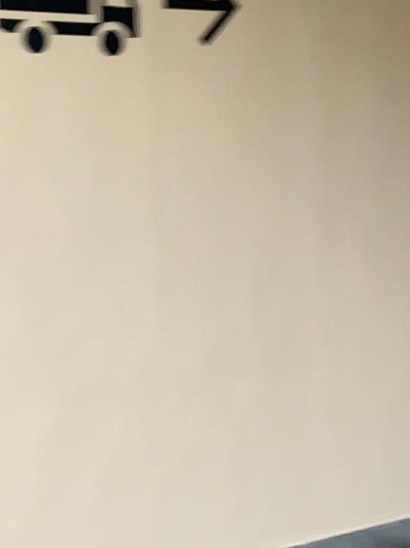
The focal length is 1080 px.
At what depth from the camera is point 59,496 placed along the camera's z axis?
3468 mm

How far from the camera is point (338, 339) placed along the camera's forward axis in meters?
4.03

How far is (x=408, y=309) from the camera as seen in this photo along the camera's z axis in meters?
4.21

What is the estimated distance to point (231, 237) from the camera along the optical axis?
12.3ft

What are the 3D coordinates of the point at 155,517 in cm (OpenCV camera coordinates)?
(-17, 83, 367)

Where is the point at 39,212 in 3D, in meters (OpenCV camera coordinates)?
(-0.52, -0.19, 3.37)

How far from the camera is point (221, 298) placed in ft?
12.3

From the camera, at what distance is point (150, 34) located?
354 cm

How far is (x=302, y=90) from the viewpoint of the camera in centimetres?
387

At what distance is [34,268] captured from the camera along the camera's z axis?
3373 millimetres

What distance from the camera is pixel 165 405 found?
3.66 meters

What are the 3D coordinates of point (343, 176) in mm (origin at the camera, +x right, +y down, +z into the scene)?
(500, -351, 3997)
